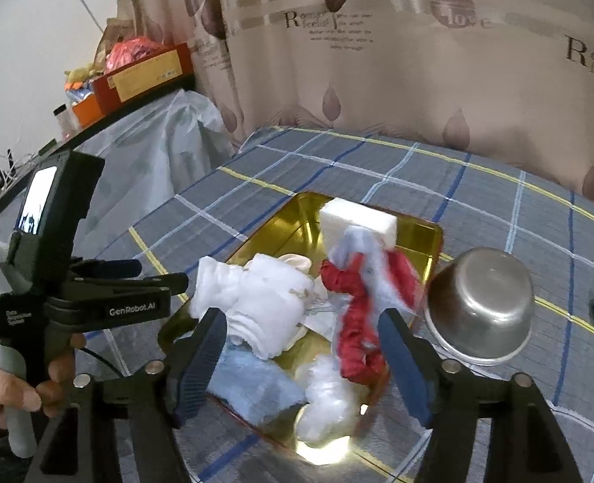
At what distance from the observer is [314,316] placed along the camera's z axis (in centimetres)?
22.7

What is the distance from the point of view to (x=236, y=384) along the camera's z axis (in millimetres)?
166

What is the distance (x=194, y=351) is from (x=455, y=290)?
20.8cm

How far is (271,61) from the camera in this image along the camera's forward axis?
53.5 centimetres

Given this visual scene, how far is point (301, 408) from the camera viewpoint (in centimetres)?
16.8

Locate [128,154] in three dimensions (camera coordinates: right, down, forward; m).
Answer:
(-0.534, -0.276, 0.708)

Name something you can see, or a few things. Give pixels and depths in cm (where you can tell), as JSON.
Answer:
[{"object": "light blue cloth", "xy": [251, 383], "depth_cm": 17.3}, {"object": "red scrunchie", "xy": [359, 330], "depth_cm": 16.1}, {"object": "clear plastic bag", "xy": [326, 401]}, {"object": "upturned steel bowl", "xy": [482, 304], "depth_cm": 18.0}, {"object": "white foam block", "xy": [359, 222]}]

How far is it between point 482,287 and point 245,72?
2.048 feet

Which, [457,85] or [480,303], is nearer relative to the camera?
[480,303]

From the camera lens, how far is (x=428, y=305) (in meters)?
0.232

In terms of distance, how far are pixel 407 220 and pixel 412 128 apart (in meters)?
0.290

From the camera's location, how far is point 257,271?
217 millimetres

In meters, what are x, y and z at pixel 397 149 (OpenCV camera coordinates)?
(0.186, -0.170, 0.457)

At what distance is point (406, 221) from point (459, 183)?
0.607 feet

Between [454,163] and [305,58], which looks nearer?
[454,163]

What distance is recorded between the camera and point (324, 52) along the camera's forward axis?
460mm

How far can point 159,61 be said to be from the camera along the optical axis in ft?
2.148

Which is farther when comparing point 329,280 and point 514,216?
point 514,216
